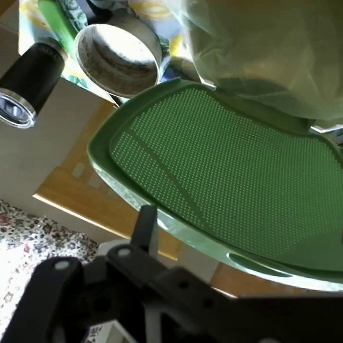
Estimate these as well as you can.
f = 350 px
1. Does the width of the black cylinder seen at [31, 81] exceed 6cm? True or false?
True
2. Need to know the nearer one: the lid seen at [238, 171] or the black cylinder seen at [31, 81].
The lid is closest.
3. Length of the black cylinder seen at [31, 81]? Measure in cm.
Best guess, 17.8cm.
